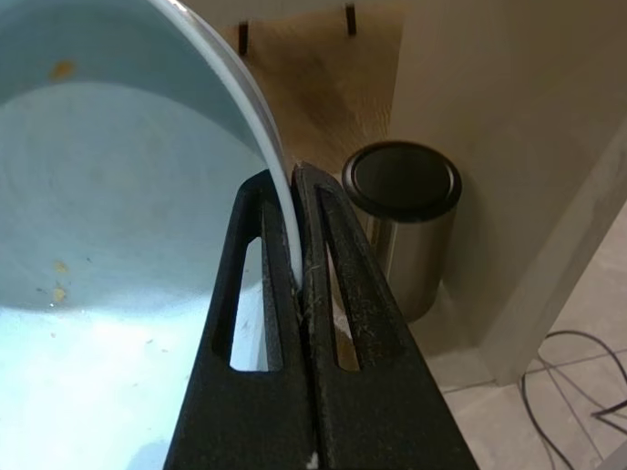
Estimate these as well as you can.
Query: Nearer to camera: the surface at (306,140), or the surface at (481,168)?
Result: the surface at (481,168)
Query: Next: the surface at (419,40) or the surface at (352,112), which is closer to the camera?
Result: the surface at (419,40)
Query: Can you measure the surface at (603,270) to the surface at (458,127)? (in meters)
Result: around 0.51 m
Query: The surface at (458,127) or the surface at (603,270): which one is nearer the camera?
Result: the surface at (458,127)
